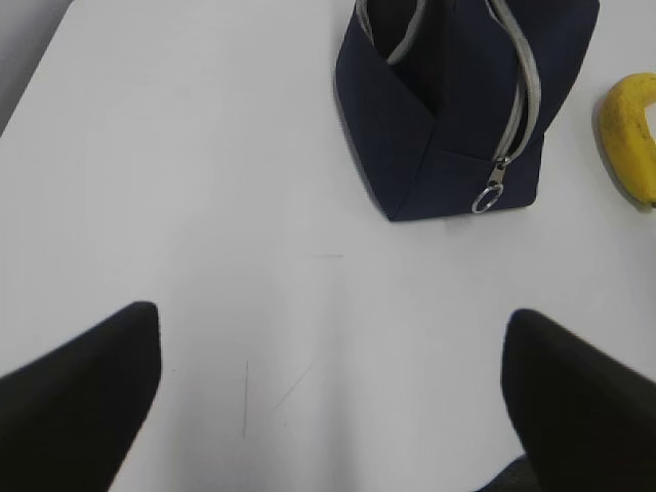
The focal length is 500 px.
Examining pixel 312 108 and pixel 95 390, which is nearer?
pixel 95 390

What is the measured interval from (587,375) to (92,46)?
18.03 inches

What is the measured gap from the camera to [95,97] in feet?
1.307

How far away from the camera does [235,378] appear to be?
301 millimetres

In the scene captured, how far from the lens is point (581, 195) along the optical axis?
1.359 ft

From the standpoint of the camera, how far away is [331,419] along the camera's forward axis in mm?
296

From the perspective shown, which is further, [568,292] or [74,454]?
[568,292]

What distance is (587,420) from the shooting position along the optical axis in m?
0.085

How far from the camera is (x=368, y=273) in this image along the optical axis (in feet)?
1.138

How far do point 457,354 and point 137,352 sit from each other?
0.261 m

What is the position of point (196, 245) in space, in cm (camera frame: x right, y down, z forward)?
(-8.9, 1.1, 34.1)

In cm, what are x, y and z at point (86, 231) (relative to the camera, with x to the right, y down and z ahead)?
(-15.9, 0.1, 33.4)

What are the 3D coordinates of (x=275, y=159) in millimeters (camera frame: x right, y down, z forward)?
(-41, -54, 389)

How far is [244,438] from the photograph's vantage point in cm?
28.5

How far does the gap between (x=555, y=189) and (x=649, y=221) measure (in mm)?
78

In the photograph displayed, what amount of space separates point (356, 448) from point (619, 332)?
0.205m

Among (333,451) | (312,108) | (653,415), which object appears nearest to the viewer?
(653,415)

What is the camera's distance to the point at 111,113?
0.392 metres

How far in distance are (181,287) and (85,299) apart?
2.22 inches

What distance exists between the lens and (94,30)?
0.443 meters

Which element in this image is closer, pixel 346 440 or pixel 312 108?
pixel 346 440

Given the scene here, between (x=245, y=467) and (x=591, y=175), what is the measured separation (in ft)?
1.155

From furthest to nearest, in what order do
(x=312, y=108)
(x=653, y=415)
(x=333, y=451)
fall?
(x=312, y=108), (x=333, y=451), (x=653, y=415)
